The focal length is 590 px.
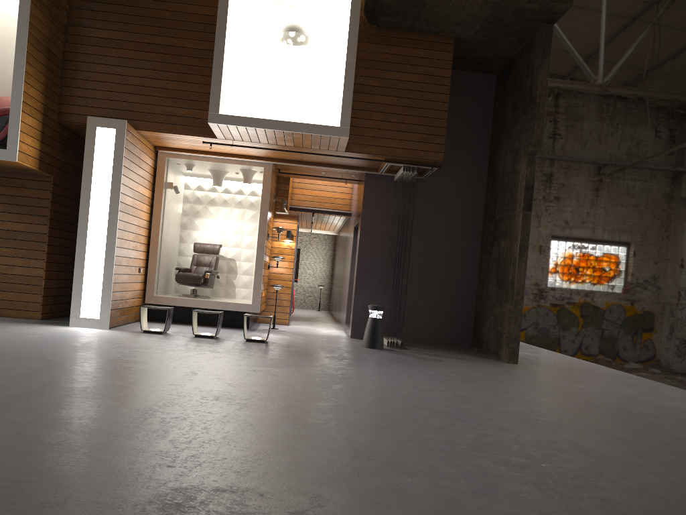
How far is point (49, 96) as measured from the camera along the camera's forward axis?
8.76 meters

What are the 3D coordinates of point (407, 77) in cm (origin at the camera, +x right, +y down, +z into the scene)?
(103, -334, 945)

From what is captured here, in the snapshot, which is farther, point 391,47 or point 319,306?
point 319,306

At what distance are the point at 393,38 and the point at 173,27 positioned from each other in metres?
3.44

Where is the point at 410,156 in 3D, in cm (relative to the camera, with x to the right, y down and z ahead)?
(107, -208, 947)

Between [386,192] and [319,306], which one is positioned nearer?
[386,192]

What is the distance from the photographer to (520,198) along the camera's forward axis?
30.0 feet

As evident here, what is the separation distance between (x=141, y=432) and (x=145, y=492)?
0.99m

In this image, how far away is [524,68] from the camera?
9.45 metres

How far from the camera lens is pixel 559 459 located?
378cm

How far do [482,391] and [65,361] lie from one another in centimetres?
418

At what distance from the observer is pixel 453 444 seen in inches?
154

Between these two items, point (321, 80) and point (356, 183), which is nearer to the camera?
point (321, 80)

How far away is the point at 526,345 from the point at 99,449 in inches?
433

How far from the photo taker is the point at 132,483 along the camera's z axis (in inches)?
106

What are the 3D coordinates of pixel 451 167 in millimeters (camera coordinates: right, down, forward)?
(1995, -2208, 10939)

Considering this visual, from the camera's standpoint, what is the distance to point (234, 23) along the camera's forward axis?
29.7 ft

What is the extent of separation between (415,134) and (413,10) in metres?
1.80

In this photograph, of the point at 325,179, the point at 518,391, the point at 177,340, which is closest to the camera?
the point at 518,391

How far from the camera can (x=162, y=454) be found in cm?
315

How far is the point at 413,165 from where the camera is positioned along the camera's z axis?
9.70 m

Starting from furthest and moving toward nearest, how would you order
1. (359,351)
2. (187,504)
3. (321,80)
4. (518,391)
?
1. (321,80)
2. (359,351)
3. (518,391)
4. (187,504)

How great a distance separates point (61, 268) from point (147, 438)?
23.9 ft
